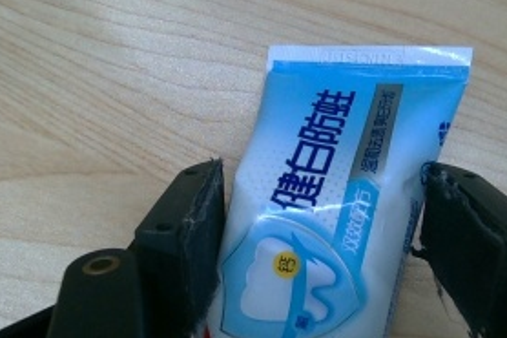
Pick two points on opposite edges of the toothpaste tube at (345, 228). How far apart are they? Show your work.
True size ~ 4.3 cm
Edge pixels: (231, 198), (409, 245)
Size in the image = sqrt((409 - 231)**2 + (245 - 198)**2) = 184 px
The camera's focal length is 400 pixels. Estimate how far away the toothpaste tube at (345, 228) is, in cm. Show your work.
Distance from the camera = focal length * true size / size in the image = 400 * 4.3 / 184 = 9.3 cm
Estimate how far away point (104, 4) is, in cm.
12.3
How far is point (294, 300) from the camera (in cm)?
8.3
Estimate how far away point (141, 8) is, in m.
0.124
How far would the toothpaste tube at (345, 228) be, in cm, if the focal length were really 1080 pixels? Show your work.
Distance from the camera = focal length * true size / size in the image = 1080 * 4.3 / 184 = 25.2 cm
